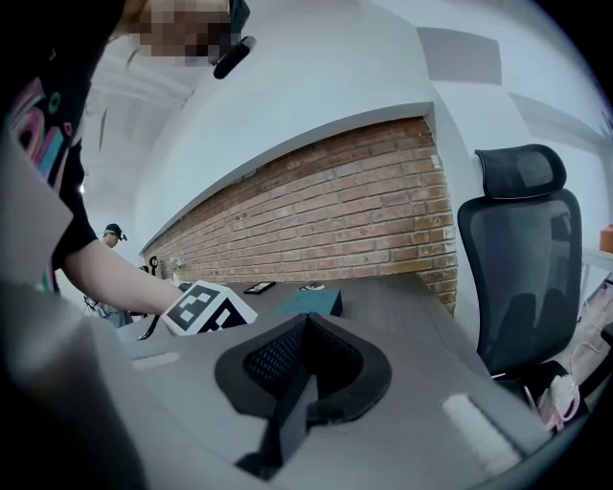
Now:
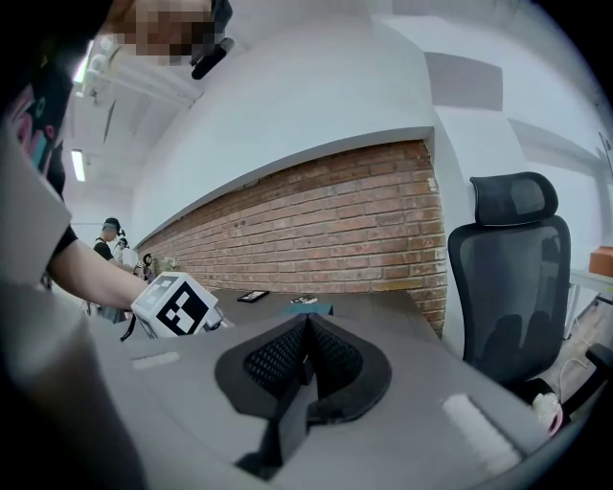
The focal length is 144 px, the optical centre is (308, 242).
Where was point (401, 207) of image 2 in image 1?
[406, 186]
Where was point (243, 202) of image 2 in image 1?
[243, 194]
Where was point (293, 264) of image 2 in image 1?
[298, 252]
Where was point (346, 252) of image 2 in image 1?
[351, 236]
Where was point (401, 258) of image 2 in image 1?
[409, 239]
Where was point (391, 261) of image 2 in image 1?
[398, 243]
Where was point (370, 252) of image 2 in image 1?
[376, 234]
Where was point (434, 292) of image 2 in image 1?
[444, 273]
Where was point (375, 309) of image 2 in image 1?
[385, 293]
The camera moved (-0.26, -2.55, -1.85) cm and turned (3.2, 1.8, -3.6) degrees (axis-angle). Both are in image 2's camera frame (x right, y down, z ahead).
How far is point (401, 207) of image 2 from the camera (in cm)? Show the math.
Match in image 1: (406, 186)
Lens distortion: too large to triangulate
Estimated depth ≈ 54.5 cm
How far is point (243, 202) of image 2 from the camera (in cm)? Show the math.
Match in image 1: (243, 194)
Lens distortion: small
Without the rotation = (243, 194) rotated by (-3.2, -1.8, 3.6) degrees = (242, 198)
Parallax in y = 198 - 202 = -4 px, too small to triangulate
Estimated depth ≈ 85.0 cm
